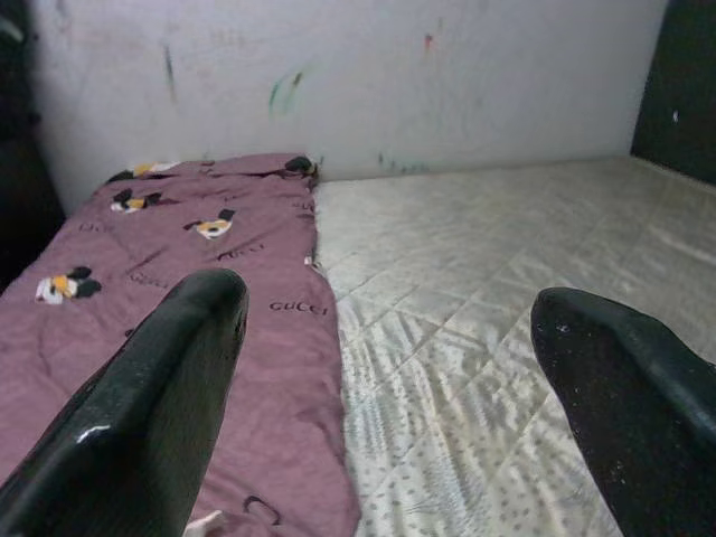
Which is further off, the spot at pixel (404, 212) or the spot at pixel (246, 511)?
the spot at pixel (404, 212)
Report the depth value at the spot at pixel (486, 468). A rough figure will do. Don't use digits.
fifty-two centimetres
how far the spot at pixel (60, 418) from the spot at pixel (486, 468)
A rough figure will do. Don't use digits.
fifty-four centimetres
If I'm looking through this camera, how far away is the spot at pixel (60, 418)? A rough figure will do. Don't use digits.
six centimetres
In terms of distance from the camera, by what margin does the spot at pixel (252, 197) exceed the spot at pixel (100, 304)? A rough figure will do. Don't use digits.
thirty-nine centimetres
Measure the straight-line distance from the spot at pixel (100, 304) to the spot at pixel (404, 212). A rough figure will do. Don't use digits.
seventy-three centimetres
